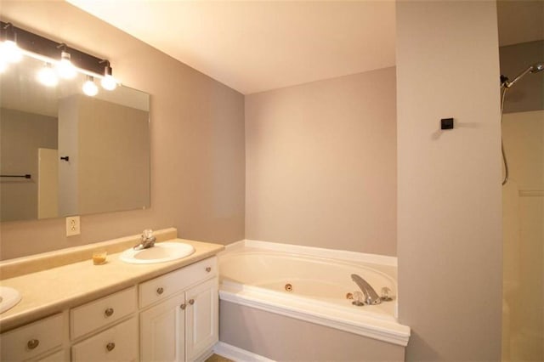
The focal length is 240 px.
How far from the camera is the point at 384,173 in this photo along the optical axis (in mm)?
2346

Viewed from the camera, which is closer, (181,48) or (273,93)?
(181,48)

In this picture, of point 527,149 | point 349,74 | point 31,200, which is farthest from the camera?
point 349,74

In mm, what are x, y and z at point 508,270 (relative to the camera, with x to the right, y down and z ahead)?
(1857, 704, 1865)

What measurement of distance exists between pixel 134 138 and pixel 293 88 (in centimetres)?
178

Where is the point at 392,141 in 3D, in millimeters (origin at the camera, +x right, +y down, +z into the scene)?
(1170, -384, 2312)

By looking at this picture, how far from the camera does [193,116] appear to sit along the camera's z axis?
231 centimetres

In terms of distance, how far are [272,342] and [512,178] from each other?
2231mm

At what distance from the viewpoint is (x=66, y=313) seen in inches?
38.4

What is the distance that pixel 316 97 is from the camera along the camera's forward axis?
2.66m

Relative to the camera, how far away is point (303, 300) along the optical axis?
5.44 feet

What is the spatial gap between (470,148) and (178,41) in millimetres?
2118

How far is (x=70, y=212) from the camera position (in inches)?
57.4

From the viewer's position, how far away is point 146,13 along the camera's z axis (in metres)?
1.58

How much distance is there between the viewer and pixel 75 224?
148 cm

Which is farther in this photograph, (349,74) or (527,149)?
(349,74)

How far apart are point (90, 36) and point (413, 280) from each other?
8.32 feet

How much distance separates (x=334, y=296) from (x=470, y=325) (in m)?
1.22

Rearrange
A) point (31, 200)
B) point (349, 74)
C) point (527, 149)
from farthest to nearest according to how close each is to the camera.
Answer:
point (349, 74) > point (527, 149) > point (31, 200)

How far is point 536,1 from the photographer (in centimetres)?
151

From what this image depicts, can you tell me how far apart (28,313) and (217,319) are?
1.20m

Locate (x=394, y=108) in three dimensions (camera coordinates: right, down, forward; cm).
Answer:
(118, -70, 229)

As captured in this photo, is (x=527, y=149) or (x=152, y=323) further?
(x=527, y=149)
